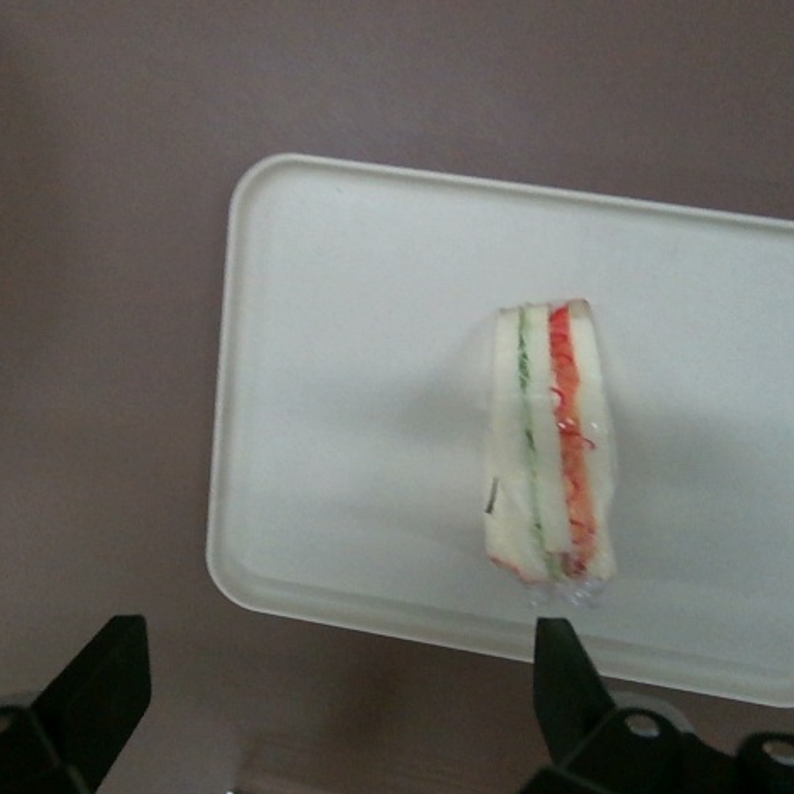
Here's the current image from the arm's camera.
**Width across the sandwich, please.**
6.4 cm

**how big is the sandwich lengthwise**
14.5 cm

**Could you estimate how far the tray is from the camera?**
37.1 cm

